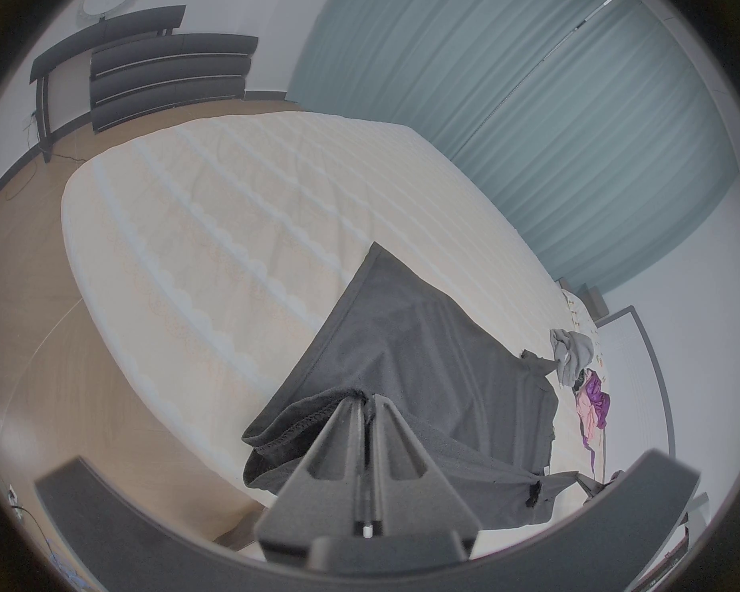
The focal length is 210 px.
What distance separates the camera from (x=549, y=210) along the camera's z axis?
3.744 feet

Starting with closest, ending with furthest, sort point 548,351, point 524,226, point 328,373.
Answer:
point 328,373
point 548,351
point 524,226

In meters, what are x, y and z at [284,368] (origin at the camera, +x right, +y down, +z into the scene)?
(-0.078, 0.066, 0.176)

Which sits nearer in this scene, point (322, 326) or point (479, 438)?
point (322, 326)

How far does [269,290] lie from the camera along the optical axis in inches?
7.87

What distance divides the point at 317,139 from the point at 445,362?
20.52 inches

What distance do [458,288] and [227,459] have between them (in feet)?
1.35

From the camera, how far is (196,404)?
4.93 inches

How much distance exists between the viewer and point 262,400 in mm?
154

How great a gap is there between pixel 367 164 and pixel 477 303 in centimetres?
40.3

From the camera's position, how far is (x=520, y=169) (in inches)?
42.71

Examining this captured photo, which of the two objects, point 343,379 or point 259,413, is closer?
point 259,413

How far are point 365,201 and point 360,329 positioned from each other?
0.804ft

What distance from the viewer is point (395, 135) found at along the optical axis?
0.74 m

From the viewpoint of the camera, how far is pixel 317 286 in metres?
0.23

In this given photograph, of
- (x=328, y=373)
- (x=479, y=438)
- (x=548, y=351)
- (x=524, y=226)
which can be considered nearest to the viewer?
(x=328, y=373)

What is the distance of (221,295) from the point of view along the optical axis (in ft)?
0.56

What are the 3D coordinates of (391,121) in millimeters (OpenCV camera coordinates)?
(165, -1308, 1263)

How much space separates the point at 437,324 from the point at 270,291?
0.733 ft

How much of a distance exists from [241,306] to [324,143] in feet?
1.40

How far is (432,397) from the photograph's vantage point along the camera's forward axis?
0.23 metres

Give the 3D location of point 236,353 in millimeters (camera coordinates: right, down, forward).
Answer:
(-116, 51, 159)

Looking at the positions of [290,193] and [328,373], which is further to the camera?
[290,193]
